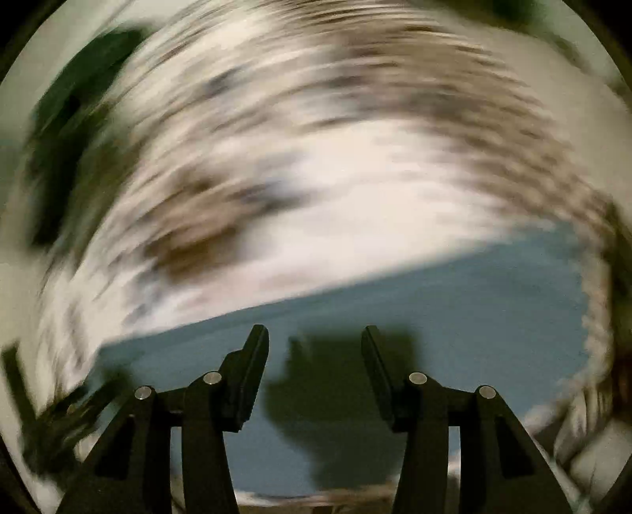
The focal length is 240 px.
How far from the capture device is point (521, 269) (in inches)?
5.22

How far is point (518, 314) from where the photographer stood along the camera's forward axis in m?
0.129
